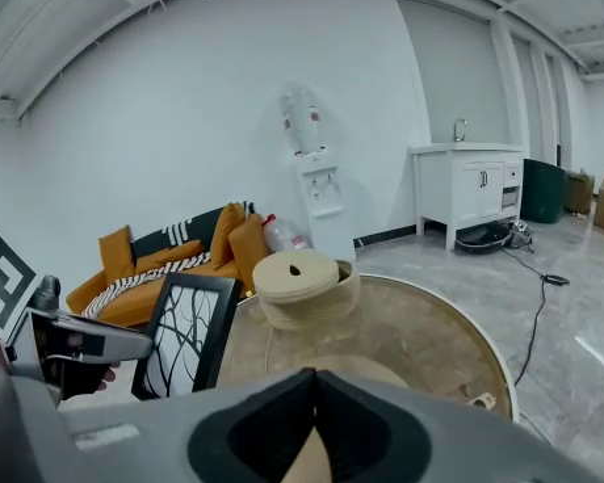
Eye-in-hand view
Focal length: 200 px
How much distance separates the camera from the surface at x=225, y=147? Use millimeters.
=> 1477 mm.
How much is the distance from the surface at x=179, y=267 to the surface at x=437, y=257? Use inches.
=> 73.2 in.
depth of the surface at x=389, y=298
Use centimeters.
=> 43.2 cm.
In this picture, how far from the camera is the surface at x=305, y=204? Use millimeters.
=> 1386 mm.
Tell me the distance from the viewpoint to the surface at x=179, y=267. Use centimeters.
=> 124.5 cm.
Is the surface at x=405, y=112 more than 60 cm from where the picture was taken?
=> Yes.
